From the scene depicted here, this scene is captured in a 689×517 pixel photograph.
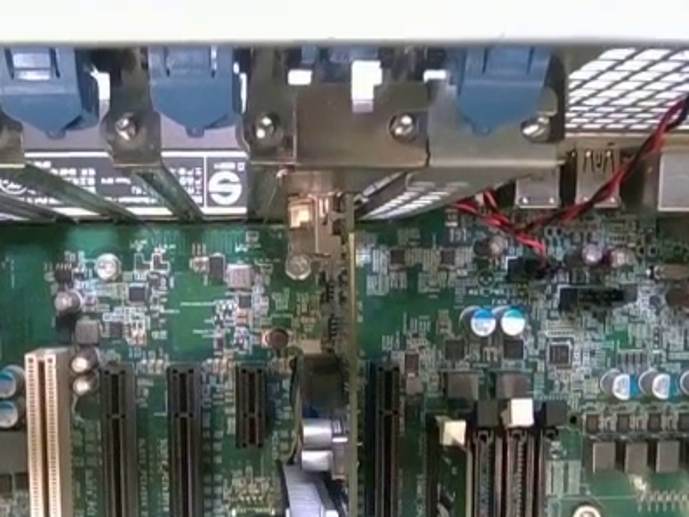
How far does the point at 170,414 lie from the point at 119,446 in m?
0.02

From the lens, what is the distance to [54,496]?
18.9cm

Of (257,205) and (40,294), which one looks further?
(40,294)

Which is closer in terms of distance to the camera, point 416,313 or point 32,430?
point 32,430

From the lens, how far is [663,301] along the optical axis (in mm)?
228

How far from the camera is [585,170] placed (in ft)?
0.68

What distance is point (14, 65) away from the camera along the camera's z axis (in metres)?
0.08

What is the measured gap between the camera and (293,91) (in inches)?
4.06

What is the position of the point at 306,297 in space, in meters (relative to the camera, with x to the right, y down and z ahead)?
(-0.012, 0.012, 0.212)

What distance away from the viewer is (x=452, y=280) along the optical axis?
0.22 m

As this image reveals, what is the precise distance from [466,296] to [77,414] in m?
0.13

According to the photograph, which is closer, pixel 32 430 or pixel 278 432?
pixel 32 430

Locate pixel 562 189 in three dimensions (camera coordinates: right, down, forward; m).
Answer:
(0.063, -0.020, 0.213)

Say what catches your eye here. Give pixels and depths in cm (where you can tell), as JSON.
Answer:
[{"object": "gpu", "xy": [323, 475]}, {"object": "motherboard", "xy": [684, 351], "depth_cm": 22.9}]

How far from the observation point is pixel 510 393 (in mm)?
217

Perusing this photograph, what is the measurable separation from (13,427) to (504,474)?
0.15m

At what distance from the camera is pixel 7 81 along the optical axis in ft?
0.28

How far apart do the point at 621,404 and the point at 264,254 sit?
123 mm
